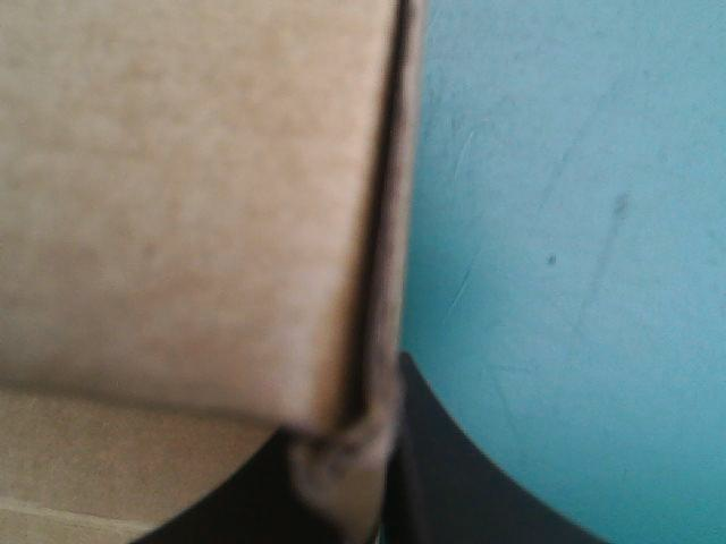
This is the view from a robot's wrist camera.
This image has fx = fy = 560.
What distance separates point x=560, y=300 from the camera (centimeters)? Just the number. 24.9
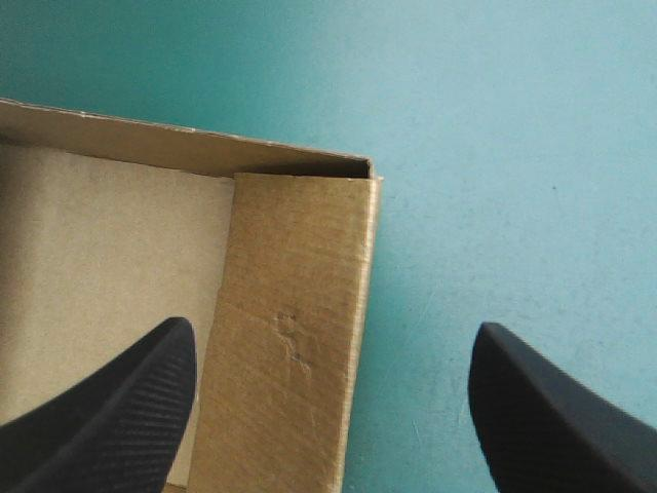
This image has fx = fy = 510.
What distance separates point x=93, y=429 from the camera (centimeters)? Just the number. 7.4
